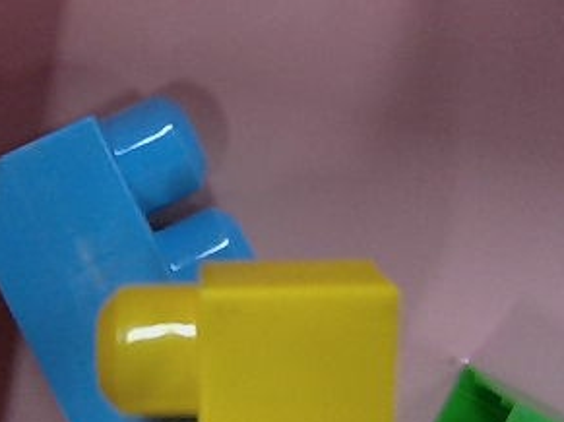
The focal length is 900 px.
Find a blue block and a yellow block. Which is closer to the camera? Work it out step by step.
Blue block: at (59, 211), depth ≈ 21.4 cm
Yellow block: at (270, 349), depth ≈ 15.5 cm
Comparison: 15.5 < 21.4
Answer: yellow block
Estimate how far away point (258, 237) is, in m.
0.25
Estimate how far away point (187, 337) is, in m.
0.17
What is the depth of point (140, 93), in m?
0.25
